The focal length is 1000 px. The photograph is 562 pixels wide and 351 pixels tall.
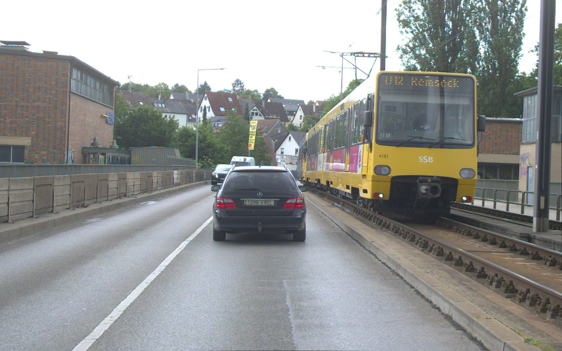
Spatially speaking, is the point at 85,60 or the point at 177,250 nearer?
the point at 177,250

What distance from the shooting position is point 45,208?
22.6 m

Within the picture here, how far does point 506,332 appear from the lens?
27.2 ft

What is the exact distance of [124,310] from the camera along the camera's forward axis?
10.5 m

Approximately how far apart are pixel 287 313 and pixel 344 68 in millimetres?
36724

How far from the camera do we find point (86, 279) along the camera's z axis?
13.1m

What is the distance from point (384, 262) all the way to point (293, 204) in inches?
115

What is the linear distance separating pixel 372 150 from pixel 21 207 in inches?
339

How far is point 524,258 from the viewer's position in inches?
646

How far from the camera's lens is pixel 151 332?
359 inches

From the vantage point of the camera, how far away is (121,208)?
100 feet

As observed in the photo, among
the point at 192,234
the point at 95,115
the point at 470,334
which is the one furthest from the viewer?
the point at 95,115

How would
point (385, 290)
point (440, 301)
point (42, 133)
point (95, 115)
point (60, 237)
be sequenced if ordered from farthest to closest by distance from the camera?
point (95, 115)
point (42, 133)
point (60, 237)
point (385, 290)
point (440, 301)

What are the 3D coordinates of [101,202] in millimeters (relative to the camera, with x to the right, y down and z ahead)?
(-5316, 899, 30025)

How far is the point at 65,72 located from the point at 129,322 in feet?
213

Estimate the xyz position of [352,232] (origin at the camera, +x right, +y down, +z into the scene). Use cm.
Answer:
(166, 136, 2259)

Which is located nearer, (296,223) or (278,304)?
(278,304)

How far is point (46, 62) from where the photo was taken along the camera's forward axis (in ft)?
238

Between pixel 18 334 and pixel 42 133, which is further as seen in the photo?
pixel 42 133

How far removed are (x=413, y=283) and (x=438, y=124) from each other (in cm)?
1218

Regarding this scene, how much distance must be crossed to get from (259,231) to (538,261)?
4.91m

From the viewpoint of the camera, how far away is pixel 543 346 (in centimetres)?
774

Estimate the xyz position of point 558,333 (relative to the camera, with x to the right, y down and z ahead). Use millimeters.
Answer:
(2528, 1456, 9070)
